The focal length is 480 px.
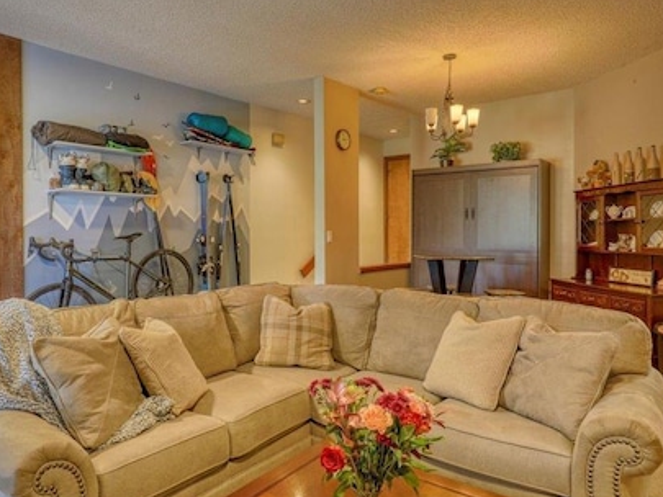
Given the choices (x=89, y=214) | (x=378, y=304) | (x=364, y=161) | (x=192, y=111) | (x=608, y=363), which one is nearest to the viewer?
(x=608, y=363)

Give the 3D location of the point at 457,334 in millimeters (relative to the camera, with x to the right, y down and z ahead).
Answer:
(643, 448, 2576)

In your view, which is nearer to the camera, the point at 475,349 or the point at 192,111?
the point at 475,349

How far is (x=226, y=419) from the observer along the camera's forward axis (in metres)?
2.12

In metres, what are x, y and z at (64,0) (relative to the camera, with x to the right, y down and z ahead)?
(-1.64, -1.52, 2.73)

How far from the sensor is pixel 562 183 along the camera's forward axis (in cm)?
537

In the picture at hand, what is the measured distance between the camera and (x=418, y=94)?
508 centimetres

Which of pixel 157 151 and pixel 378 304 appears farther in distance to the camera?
pixel 157 151

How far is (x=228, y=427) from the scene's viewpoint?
6.87 feet

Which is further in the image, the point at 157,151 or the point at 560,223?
the point at 560,223

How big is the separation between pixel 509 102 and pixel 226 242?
3605mm

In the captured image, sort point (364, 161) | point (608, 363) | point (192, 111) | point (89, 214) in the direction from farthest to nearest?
point (364, 161)
point (192, 111)
point (89, 214)
point (608, 363)

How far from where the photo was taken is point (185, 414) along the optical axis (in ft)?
6.92

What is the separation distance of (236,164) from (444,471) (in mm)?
3873

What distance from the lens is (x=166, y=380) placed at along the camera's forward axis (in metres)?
2.13

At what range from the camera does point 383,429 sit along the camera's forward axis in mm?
1263

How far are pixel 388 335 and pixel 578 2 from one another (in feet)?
7.87

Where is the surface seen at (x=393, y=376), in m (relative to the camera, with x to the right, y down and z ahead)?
(0.35, 0.75, 2.85)

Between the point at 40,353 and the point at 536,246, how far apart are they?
15.3 ft

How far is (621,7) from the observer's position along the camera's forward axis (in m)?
3.23

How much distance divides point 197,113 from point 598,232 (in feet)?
13.1

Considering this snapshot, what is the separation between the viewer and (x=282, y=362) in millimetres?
2895

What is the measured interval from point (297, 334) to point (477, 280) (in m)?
3.20
